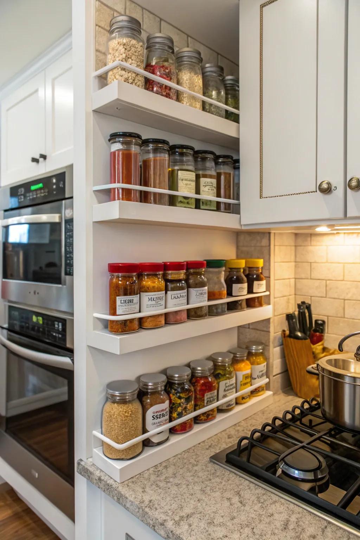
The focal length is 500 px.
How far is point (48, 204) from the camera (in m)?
1.126
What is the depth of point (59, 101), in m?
1.134
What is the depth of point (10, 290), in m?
1.299
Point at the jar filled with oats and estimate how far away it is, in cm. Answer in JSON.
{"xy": [126, 49], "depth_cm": 93.0}
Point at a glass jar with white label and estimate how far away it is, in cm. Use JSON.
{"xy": [154, 407], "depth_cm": 96.2}
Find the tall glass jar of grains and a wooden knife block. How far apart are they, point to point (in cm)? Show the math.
Tall glass jar of grains: pixel (122, 419), depth: about 92.3 cm
Wooden knife block: pixel (299, 366), depth: about 127.0 cm
Difference in the image plane: about 41.1 cm
Depth difference = 127.0 - 92.3 = 34.7 cm
Distance = sqrt(difference in the image plane^2 + depth difference^2) = sqrt(41.1^2 + 34.7^2) = 53.8 cm
